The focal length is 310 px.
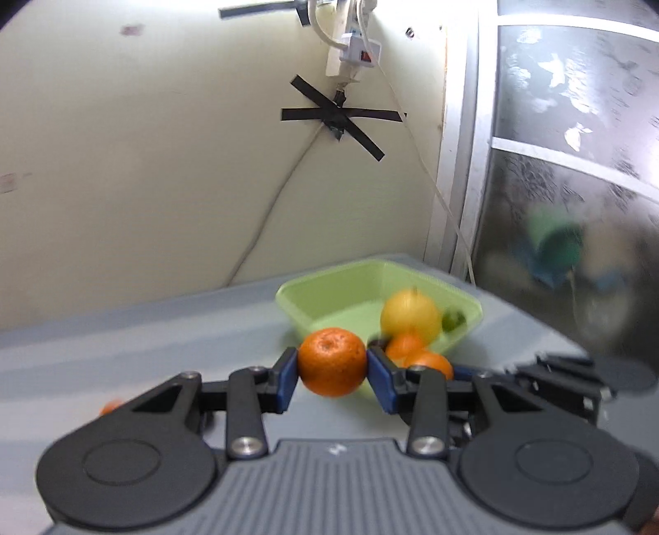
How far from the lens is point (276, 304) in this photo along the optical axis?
39.5 centimetres

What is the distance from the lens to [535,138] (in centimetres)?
41.7

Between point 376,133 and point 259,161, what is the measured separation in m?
0.206

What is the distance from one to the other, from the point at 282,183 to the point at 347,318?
0.715 ft

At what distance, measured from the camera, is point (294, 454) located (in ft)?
0.186

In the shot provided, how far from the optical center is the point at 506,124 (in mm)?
458

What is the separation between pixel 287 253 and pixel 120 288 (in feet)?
0.867

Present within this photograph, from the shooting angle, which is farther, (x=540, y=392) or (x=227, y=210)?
(x=227, y=210)

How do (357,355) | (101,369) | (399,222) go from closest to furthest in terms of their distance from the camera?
(357,355) < (101,369) < (399,222)

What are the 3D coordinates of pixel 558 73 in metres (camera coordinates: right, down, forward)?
(0.385, -0.364, 0.329)

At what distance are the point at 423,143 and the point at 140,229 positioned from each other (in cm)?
50.3

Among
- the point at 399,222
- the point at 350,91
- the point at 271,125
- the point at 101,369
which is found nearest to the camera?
the point at 101,369

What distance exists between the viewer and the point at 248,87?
339 millimetres

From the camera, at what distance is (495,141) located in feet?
1.611

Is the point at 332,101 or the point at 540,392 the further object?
the point at 332,101

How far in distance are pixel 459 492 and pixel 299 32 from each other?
498mm

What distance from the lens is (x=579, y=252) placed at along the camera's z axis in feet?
1.323

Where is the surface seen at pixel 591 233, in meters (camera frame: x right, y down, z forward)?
(0.425, -0.082, 0.375)

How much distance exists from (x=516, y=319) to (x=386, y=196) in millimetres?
307

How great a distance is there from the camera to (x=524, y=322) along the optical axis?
14.41 inches

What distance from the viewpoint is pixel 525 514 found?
0.112ft

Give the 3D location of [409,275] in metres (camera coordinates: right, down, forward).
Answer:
(0.090, -0.010, 0.373)
